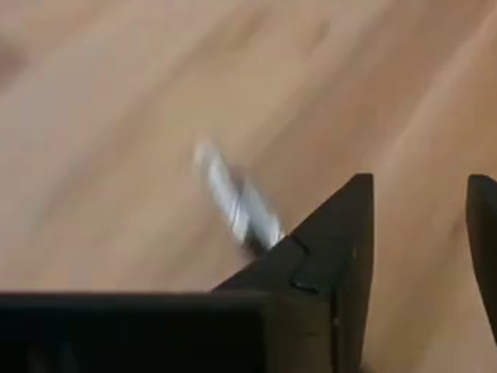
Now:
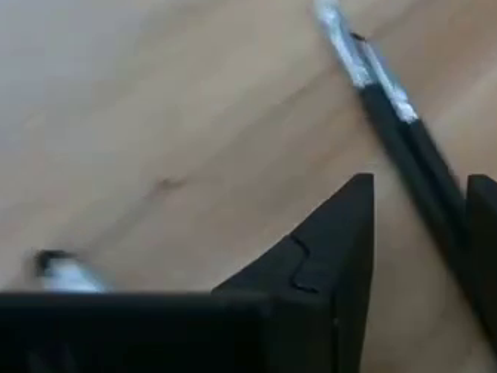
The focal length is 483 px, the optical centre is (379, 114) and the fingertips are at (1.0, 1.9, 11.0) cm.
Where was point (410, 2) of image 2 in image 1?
[285, 129]
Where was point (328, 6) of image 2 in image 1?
[207, 156]
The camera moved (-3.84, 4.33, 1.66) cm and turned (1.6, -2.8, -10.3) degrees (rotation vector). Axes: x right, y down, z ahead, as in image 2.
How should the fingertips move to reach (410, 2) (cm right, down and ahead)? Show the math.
Match in image 1: (285, 129)
Lens distortion: small
With the camera's turn undone = (285, 129) rotated by (-1.6, 2.8, 10.3) degrees = (307, 127)
Shift in y = 127 − 2 = 125 px
Pixels from centre = 127 − 114 = 13 px
Depth = (focal length × move down − pixels from centre × move ahead) / shift = (483 × 4.33 − 13 × 1.66) / 125 = (2091.39 − 21.58) / 125 = 2069.81 / 125 = 16.6 cm
Right of the camera = (x − centre x) × depth / focal length = (410 − 379) × 16.6 / 483 = 1.1 cm
Down from the camera = (y − centre y) × depth / focal length = (2 − 114) × 16.6 / 483 = -3.8 cm
Offset = (right, down, depth) − fingertips = (1.1, -3.8, 16.6) − (1.0, 1.9, 11.0) = (0.1, -5.7, 5.6) cm
If I closed now, would that point be between the fingertips? no
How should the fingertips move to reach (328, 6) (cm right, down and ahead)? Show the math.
Match in image 1: (207, 156)
Lens distortion: small
With the camera's turn undone = (207, 156) rotated by (-1.6, 2.8, 10.3) degrees = (227, 140)
Shift in y = 140 − 6 = 134 px
Pixels from centre = 140 − 114 = 26 px
Depth = (focal length × move down − pixels from centre × move ahead) / shift = (483 × 4.33 − 26 × 1.66) / 134 = (2091.39 − 43.16) / 134 = 2048.23 / 134 = 15.3 cm
Right of the camera = (x − centre x) × depth / focal length = (328 − 379) × 15.3 / 483 = -1.6 cm
Down from the camera = (y − centre y) × depth / focal length = (6 − 114) × 15.3 / 483 = -3.4 cm
Offset = (right, down, depth) − fingertips = (-1.6, -3.4, 15.3) − (1.0, 1.9, 11.0) = (-2.6, -5.3, 4.3) cm
If I closed now, would that point be between the fingertips? no
